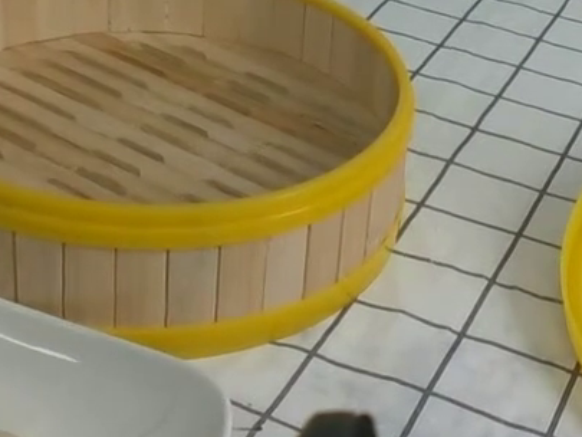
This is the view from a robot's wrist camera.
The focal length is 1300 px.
Question: How far away does the spot at (x=63, y=171) sit from the point where this was shot?
A. 22.0 inches
B. 11.2 inches
Answer: A. 22.0 inches

Question: what's the real distance the spot at (x=0, y=419) to the spot at (x=423, y=337)
A. 1.9 inches
B. 3.5 inches
C. 6.4 inches
Answer: C. 6.4 inches

Question: Assess if the spot at (x=354, y=108) is at a larger distance from the camera than the spot at (x=0, y=419).
A. Yes
B. No
Answer: A. Yes

Question: How far off is the spot at (x=173, y=370) from whoever took this picture?
A. 10.6 inches
B. 18.1 inches
Answer: B. 18.1 inches

Question: Need to know the nearer one: the spot at (x=266, y=0) or the spot at (x=239, y=345).
A. the spot at (x=266, y=0)
B. the spot at (x=239, y=345)
Answer: B. the spot at (x=239, y=345)

Question: How far would I have to move to get from the spot at (x=173, y=370) to the spot at (x=239, y=345) in a straight line?
A. 3.2 inches
B. 2.1 inches
Answer: B. 2.1 inches

Question: I want to know how far the spot at (x=423, y=337) is from the camera.
A. 20.5 inches
B. 35.7 inches
C. 11.8 inches
D. 61.9 inches
Answer: A. 20.5 inches

